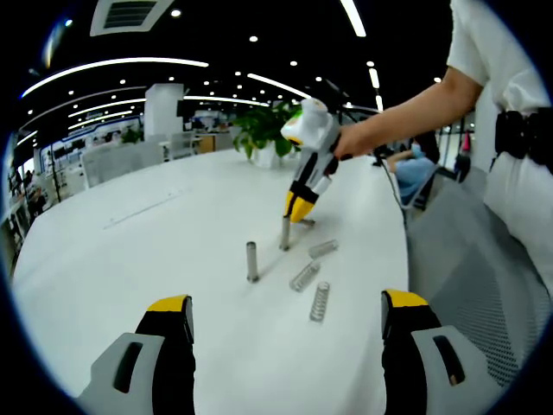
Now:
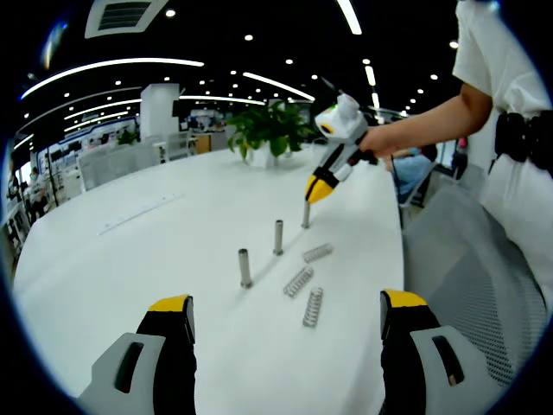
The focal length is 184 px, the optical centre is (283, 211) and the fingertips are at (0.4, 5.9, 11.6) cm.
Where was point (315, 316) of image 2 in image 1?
[322, 311]
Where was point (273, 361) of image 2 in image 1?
[279, 356]
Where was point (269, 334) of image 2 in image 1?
[275, 328]
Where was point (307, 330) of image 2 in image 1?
[313, 325]
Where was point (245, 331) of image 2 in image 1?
[251, 325]
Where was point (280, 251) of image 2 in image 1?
[286, 246]
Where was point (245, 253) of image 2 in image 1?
[253, 246]
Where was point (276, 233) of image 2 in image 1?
[283, 228]
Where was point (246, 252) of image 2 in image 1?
[254, 245]
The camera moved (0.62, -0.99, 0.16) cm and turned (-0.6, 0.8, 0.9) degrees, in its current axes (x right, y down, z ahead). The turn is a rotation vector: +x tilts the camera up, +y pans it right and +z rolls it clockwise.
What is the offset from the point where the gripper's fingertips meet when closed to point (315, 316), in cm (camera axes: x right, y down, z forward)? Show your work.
In image 1: (322, 311)
Lens distortion: too large to triangulate
Estimated depth ≈ 18.5 cm
Right of the camera ≈ 3.6 cm
Down from the camera ≈ 12.2 cm
From the fingertips = (right, down, depth) - fingertips = (3.6, 12.2, 18.5) - (0.4, 5.9, 11.6) = (3.2, 6.3, 6.9) cm
Would the fingertips close on that exact spot? no
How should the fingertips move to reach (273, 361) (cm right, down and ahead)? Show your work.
In image 1: (279, 356)
Lens distortion: too large to triangulate
Estimated depth ≈ 13.4 cm
Right of the camera ≈ -1.0 cm
Down from the camera ≈ 14.7 cm
From the fingertips = (right, down, depth) - fingertips = (-1.0, 14.7, 13.4) - (0.4, 5.9, 11.6) = (-1.4, 8.8, 1.8) cm
Would the fingertips close on that exact spot? no
